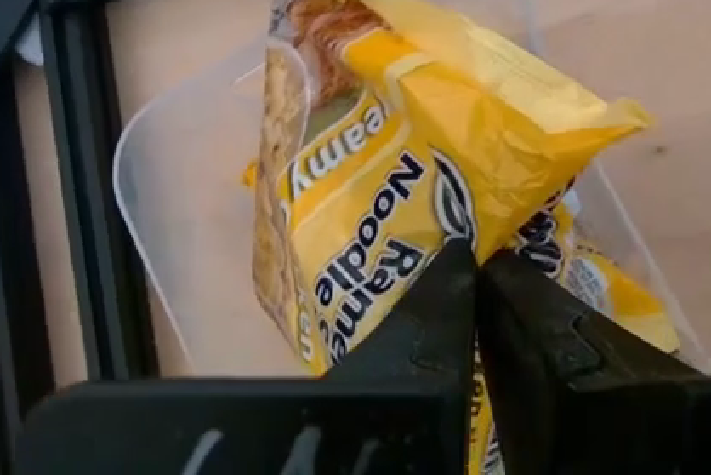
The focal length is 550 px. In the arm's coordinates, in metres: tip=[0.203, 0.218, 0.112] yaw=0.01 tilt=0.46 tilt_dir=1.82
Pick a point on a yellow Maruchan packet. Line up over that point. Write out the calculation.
Yellow Maruchan packet: pixel (432, 135)
Spot straight below the gripper: (488, 248)
Gap right in the picture ≈ -0.008 m
Gap up in the picture ≈ 0.025 m
Picture right, in the arm's axes = (cos(yaw), sin(yaw)) = (cos(0.01), sin(0.01)) = (1.000, 0.010)
Picture up, in the arm's axes = (-sin(yaw), cos(yaw)) = (-0.010, 1.000)
Move = gap right * picture right + gap up * picture up = -0.008 * (1.000, 0.010) + 0.025 * (-0.010, 1.000) = (-0.008, 0.025) m
New position = tip + move = (0.203, 0.218) + (-0.008, 0.025) = (0.195, 0.243) m
Length of the move = sqrt((-0.008)^2 + 0.025^2) = 0.026 m
Lined up already (within 0.02 m)? 0.026 >= 0.02, so no
